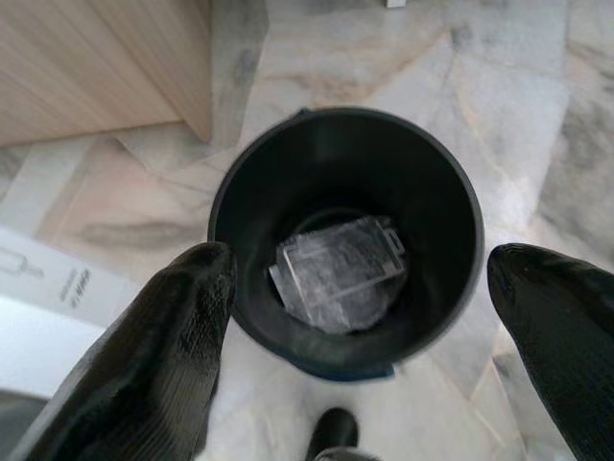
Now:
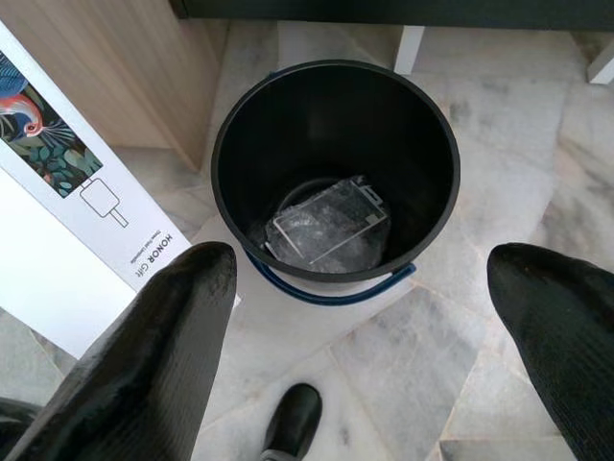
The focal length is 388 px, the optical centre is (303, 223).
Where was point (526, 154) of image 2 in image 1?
[535, 66]
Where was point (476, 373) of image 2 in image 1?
hidden
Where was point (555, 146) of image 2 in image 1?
[565, 52]
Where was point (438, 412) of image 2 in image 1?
[487, 331]
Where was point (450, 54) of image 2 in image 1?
out of view
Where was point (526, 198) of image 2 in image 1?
[542, 110]
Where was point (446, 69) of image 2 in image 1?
out of view
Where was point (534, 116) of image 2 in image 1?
[539, 26]
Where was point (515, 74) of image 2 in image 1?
out of view
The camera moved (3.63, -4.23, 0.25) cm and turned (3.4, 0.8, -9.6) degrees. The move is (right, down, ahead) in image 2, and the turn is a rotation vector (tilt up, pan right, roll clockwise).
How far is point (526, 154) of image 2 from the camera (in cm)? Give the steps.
Match in image 1: (535, 66)
Lens distortion: small
Corrected for the turn = (535, 66) rotated by (-3.4, -0.8, 9.6) degrees = (544, 132)
Disparity in y = 132 - 154 = -22 px
Pixels from centre = 132 - 223 = -91 px
Depth = (focal length * move down - pixels from centre * move ahead) / disparity = (388 * (-4.23) - (-91) * 0.25) / (-22) = (-1641.24 - (-22.75)) / (-22) = -1618.49 / (-22) = 73.6 cm
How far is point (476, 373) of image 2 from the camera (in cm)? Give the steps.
Match in image 1: hidden, so can't triangulate
Estimated depth: about 61.9 cm
